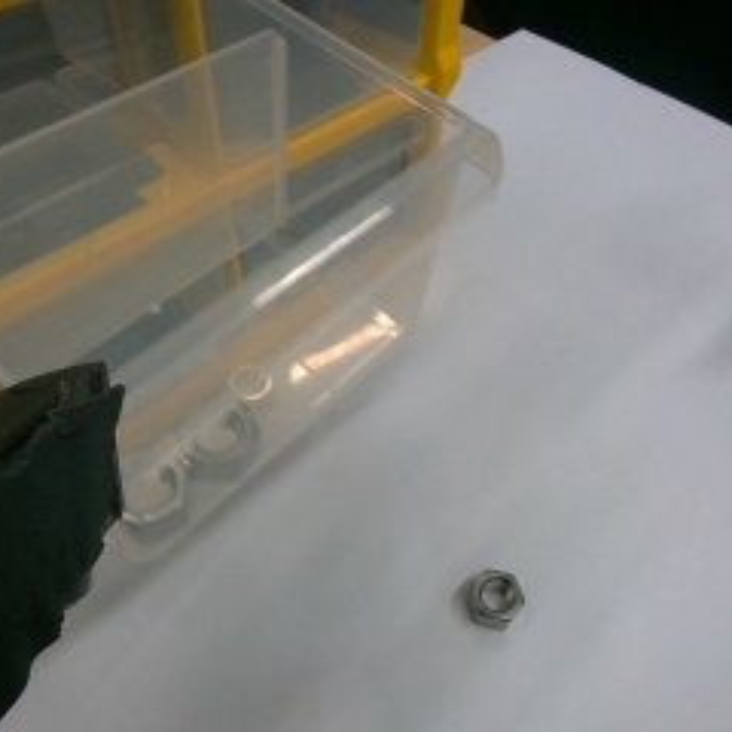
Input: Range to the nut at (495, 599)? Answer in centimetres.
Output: I'd estimate 27.6 centimetres.
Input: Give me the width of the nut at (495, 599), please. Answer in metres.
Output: I'd estimate 0.022 metres.
